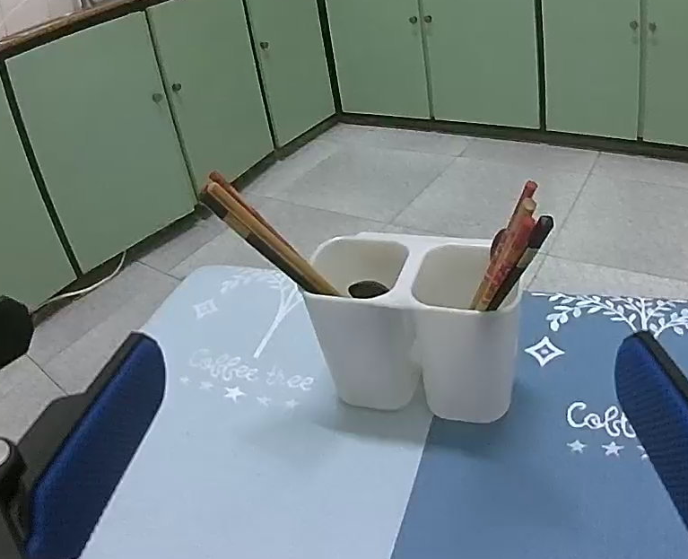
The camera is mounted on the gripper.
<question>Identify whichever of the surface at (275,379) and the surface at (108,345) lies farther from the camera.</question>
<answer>The surface at (108,345).</answer>
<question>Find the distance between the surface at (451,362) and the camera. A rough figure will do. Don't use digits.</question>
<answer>Thirty-seven centimetres.</answer>
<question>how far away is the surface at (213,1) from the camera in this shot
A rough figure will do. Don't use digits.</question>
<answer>One hundred sixty-six centimetres.</answer>
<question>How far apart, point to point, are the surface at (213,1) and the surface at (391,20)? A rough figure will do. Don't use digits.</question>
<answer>Seventy-two centimetres.</answer>
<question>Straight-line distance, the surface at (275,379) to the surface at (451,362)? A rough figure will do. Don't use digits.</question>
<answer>Eighteen centimetres.</answer>
